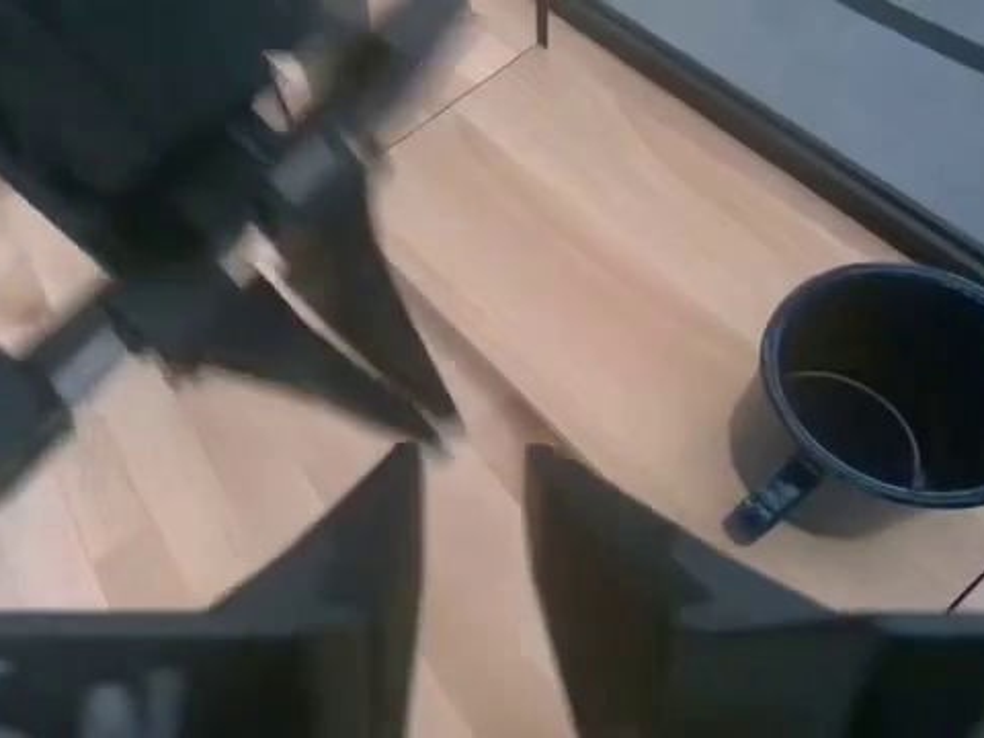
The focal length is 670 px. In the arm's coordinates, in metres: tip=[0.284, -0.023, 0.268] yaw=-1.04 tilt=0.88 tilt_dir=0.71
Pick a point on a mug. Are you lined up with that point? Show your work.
Mug: at (915, 400)
Where the gripper would land if lowered straight down: (556, 658)
Gap right in the picture ≈ 0.182 m
Gap up in the picture ≈ 0.107 m
Picture right, in the arm's axes = (cos(yaw), sin(yaw)) = (cos(-1.04), sin(-1.04)) = (0.506, -0.862)
Picture up, in the arm's axes = (-sin(yaw), cos(yaw)) = (0.862, 0.506)
Move = gap right × picture right + gap up × picture up = 0.182 × (0.506, -0.862) + 0.107 × (0.862, 0.506) = (0.184, -0.103) m
Target = tip + move = (0.284, -0.023) + (0.184, -0.103) = (0.468, -0.126) m
Distance to move = √(0.184² + (-0.103)²) = 0.211 m
Lined up (within 0.02 m)? 0.211 ≥ 0.02, so no
